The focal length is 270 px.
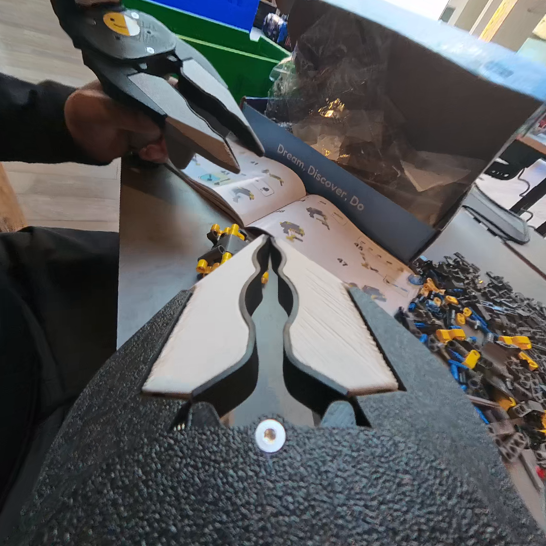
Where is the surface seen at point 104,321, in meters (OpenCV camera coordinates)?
(-0.176, 0.050, 0.279)

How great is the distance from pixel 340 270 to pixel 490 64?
219 mm

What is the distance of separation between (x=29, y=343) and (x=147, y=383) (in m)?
0.230

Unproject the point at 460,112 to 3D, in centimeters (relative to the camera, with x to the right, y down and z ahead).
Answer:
(22.5, -19.3, 31.3)

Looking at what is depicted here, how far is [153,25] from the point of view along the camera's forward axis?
0.217 m

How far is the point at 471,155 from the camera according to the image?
357 millimetres

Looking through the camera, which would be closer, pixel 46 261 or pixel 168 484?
pixel 168 484

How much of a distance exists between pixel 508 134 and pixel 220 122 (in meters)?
0.300

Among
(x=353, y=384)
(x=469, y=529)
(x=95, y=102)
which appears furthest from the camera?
(x=95, y=102)

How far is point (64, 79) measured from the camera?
1.847 metres

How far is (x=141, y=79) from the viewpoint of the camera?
0.640 ft

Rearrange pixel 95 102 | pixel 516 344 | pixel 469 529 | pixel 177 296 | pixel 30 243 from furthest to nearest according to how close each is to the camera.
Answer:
pixel 30 243, pixel 516 344, pixel 95 102, pixel 177 296, pixel 469 529

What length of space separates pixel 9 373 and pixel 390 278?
0.338 meters

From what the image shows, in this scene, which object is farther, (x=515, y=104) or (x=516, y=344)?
(x=516, y=344)

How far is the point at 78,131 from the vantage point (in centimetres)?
25.0

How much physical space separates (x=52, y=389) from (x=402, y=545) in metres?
0.280

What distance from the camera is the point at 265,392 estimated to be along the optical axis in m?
0.178

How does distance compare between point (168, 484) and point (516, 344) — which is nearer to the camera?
point (168, 484)

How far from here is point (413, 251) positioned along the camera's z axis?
1.035ft

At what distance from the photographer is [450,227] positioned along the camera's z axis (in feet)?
1.449

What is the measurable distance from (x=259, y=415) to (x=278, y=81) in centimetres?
41.6

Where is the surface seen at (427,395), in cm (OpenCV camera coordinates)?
(3.7, 2.9, 6.4)

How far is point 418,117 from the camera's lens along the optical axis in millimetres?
363
